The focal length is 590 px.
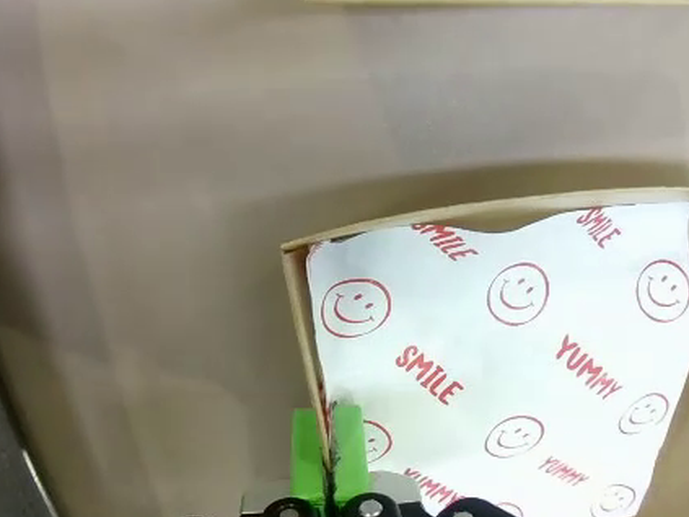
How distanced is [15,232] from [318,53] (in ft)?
0.29

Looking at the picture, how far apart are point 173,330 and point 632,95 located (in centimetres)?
13.7

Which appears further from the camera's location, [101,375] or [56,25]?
[101,375]

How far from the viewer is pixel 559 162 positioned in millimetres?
145

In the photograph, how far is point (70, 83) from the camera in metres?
0.13

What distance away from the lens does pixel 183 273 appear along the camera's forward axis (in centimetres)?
14.5

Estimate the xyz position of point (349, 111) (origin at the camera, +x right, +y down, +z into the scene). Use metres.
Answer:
(0.001, -0.035, 0.136)

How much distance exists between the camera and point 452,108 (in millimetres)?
138

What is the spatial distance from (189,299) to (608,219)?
112 mm

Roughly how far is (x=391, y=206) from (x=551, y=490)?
0.358 feet

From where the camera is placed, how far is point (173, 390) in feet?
0.51

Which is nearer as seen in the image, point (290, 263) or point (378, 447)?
point (290, 263)

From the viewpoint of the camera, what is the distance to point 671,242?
0.491 ft

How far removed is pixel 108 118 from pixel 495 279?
0.10 m

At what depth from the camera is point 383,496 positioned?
0.10m

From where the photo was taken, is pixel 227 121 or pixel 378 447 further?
pixel 378 447

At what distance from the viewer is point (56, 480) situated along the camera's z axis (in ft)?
0.54

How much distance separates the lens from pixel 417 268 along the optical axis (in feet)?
0.47

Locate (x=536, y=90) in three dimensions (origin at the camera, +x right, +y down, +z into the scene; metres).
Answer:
(0.048, -0.042, 0.138)

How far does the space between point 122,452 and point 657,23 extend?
0.20 metres

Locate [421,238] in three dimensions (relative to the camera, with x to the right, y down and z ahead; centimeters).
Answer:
(1.9, -0.5, 14.2)
